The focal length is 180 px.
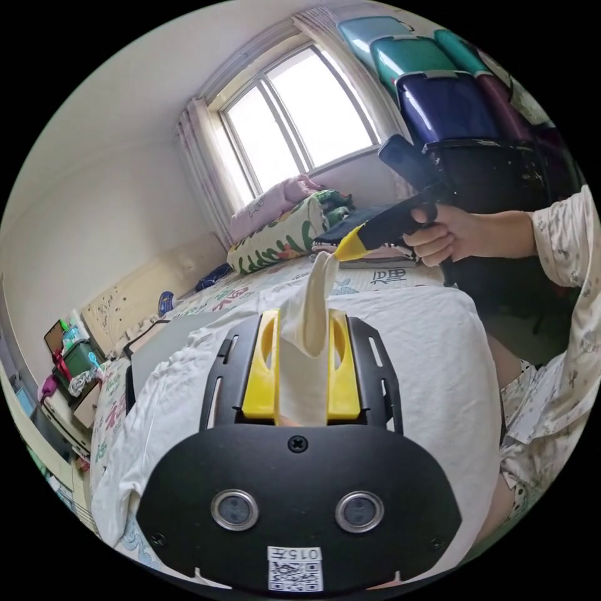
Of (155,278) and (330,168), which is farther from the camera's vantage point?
(155,278)

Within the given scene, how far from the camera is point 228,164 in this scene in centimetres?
185.7

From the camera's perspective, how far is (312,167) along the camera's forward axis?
5.709 feet

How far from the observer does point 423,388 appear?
0.19m

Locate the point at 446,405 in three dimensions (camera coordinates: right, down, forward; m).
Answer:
(0.179, 0.124, 0.157)

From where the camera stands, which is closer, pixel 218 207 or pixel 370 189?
pixel 370 189

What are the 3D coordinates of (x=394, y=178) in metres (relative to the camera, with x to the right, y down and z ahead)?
(0.776, -1.101, 1.155)

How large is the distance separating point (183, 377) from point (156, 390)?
137 millimetres

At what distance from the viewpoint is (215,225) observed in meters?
2.44

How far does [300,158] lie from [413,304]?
7.512ft

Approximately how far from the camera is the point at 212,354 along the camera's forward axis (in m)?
0.49

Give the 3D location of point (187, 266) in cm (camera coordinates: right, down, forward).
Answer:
(-181.3, -62.7, 236.6)

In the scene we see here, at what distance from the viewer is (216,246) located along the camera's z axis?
276.2 cm

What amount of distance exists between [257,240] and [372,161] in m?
1.31

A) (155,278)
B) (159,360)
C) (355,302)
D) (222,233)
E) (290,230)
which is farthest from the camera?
(222,233)

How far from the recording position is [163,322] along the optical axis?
145.1cm

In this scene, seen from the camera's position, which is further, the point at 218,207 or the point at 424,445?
the point at 218,207

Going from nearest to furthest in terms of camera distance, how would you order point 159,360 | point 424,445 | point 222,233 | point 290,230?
point 424,445
point 159,360
point 290,230
point 222,233

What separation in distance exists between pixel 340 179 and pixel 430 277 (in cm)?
155.2

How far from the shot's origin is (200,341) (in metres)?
0.61

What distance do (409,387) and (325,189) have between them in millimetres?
1899

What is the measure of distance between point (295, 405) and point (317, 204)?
3.907ft

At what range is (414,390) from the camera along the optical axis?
0.20 meters
